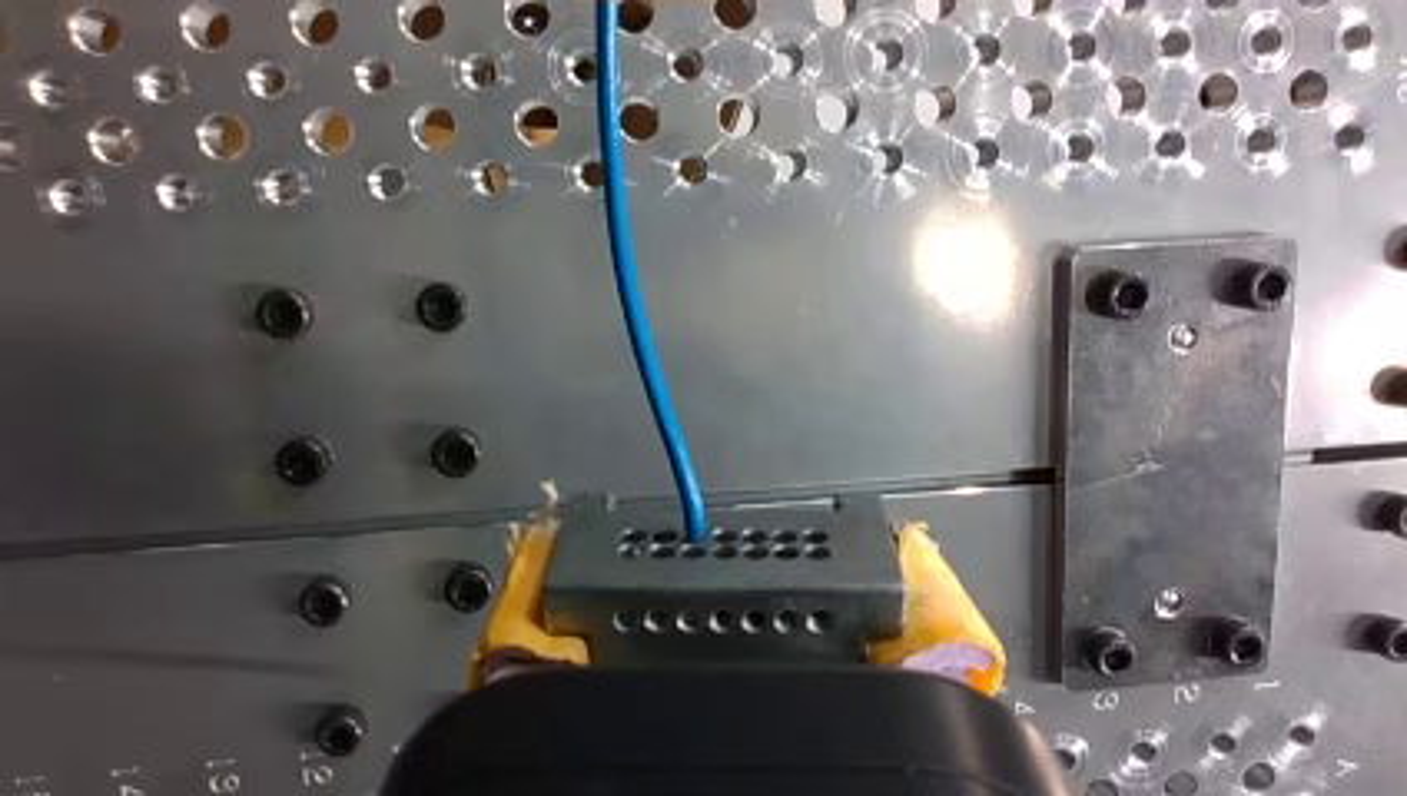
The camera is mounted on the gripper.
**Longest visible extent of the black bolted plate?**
9.9 centimeters

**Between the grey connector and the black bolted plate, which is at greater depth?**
The black bolted plate

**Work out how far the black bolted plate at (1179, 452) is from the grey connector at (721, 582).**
14.8 centimeters

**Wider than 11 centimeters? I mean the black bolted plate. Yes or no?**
No

